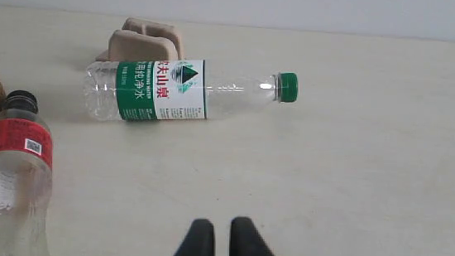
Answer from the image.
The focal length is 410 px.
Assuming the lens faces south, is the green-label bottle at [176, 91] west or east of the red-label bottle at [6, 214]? west
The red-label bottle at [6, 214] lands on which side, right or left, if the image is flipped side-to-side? right
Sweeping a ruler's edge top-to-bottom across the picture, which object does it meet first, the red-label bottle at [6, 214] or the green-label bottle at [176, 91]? the green-label bottle
